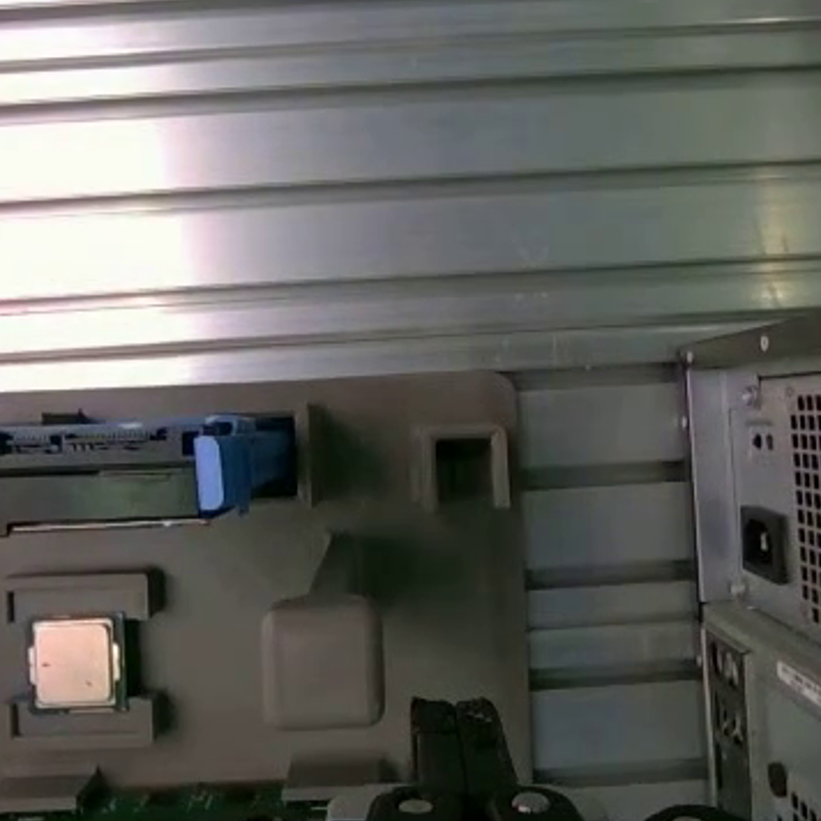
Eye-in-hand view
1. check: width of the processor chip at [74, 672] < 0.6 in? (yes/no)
no
